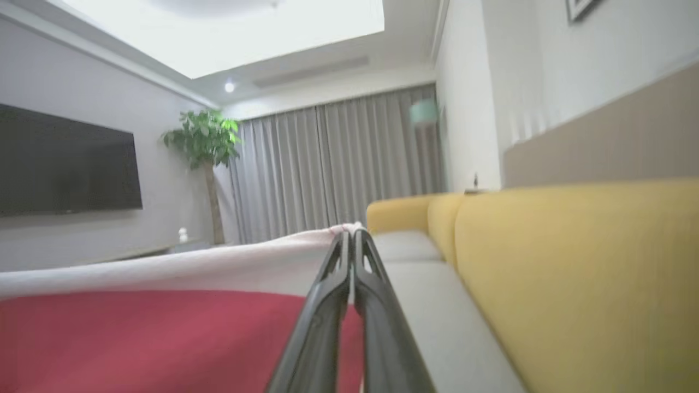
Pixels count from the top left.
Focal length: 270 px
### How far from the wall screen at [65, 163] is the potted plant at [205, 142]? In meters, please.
1.26m

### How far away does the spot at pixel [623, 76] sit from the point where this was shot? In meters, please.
0.89m

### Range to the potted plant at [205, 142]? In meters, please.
2.95m

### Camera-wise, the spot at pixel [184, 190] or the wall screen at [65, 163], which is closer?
the wall screen at [65, 163]

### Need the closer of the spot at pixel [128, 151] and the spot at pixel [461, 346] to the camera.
the spot at pixel [461, 346]

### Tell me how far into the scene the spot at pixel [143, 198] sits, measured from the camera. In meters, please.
2.56m

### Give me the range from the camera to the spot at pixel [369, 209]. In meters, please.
2.80m

